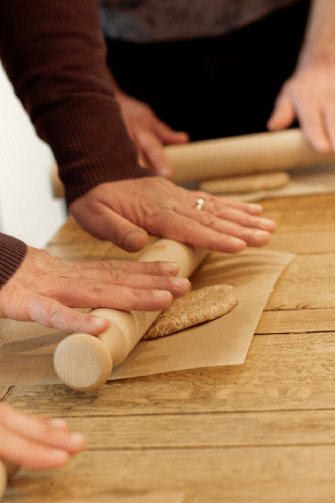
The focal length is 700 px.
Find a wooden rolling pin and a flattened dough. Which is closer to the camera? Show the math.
Wooden rolling pin: pixel (121, 329), depth ≈ 63.0 cm
Flattened dough: pixel (194, 310), depth ≈ 69.6 cm
Comparison: 63.0 < 69.6
Answer: wooden rolling pin
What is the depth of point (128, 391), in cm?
62.1
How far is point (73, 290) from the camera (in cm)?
66.5
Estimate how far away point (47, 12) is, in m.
0.86
